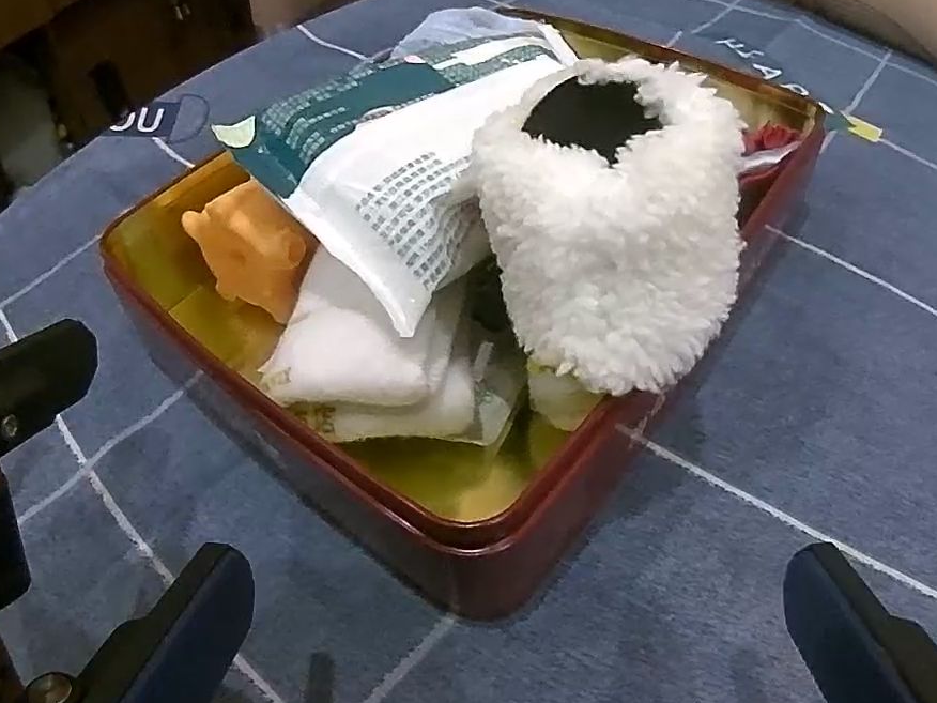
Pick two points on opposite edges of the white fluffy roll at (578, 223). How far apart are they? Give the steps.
Physical size ≈ 5.5 cm
Edges: (484, 222), (737, 227)
Apparent size = √((737 - 484)² + (227 - 222)²) = 253 px
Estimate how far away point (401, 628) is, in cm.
15.8
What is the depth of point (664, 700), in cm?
14.4
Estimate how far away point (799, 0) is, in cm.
42.2
